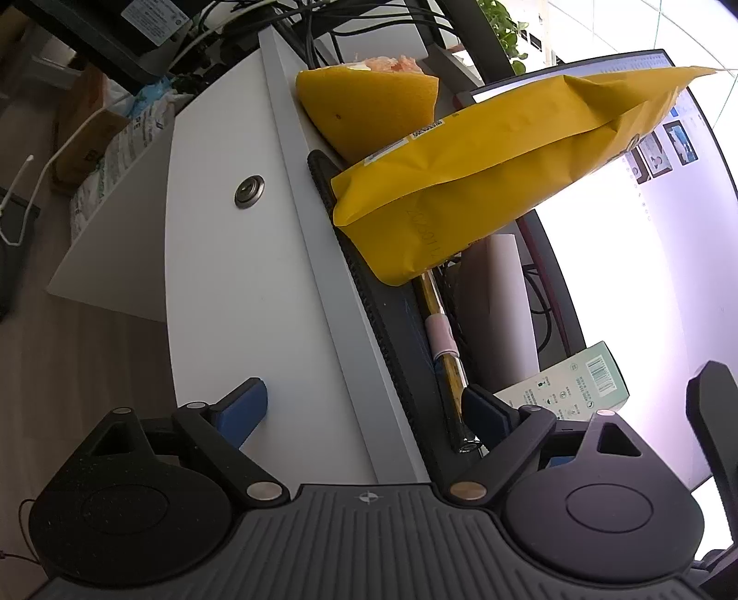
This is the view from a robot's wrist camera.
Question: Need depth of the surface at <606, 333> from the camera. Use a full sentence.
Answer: From the look of it, the surface at <606, 333> is 290 millimetres from the camera.

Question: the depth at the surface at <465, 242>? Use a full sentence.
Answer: The surface at <465, 242> lies at roughly 150 millimetres from the camera.

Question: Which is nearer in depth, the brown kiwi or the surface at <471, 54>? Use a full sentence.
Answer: The camera can't see the brown kiwi from here.

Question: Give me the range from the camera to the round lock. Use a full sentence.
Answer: The camera depth at the round lock is 180 millimetres.

